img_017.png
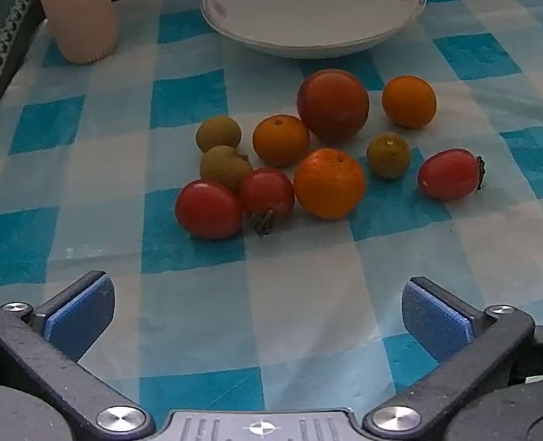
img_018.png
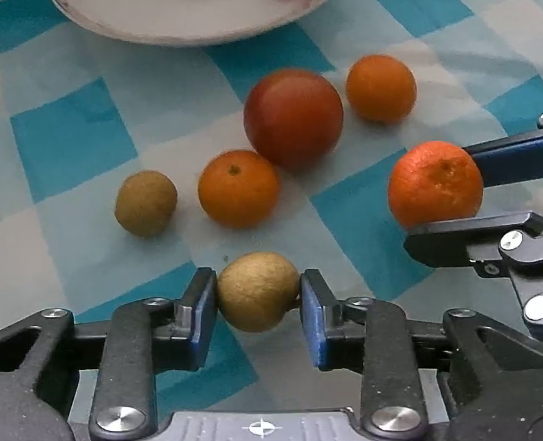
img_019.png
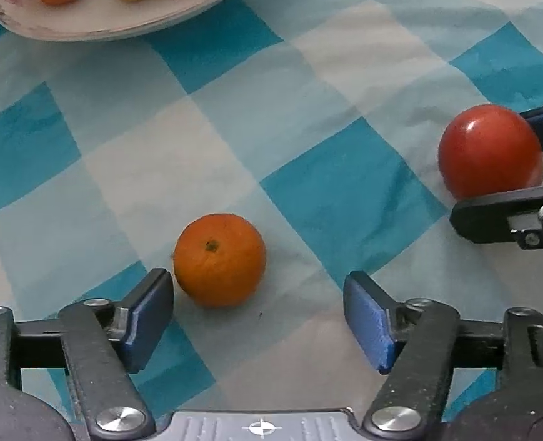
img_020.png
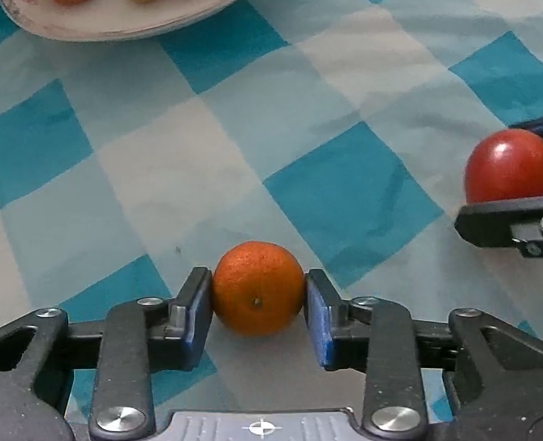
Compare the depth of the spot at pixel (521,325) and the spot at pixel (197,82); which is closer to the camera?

spot at pixel (521,325)

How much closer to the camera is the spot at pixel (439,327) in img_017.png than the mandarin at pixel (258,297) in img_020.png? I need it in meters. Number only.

0.029

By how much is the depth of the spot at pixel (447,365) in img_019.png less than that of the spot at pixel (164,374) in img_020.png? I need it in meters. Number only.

0.080

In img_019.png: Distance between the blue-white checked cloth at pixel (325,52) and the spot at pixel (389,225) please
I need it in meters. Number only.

0.087

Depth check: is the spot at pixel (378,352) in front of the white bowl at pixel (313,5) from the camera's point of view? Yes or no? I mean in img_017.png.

Yes

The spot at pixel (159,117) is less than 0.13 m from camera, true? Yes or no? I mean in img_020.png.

No

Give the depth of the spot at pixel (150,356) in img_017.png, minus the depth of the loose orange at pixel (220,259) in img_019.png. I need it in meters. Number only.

0.055

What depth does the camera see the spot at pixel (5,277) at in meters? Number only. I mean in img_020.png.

0.173

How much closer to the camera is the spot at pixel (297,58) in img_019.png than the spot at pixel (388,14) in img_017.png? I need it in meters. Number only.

0.127

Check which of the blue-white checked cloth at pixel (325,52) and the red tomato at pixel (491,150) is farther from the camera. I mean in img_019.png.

blue-white checked cloth

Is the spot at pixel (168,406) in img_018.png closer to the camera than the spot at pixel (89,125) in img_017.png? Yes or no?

Yes

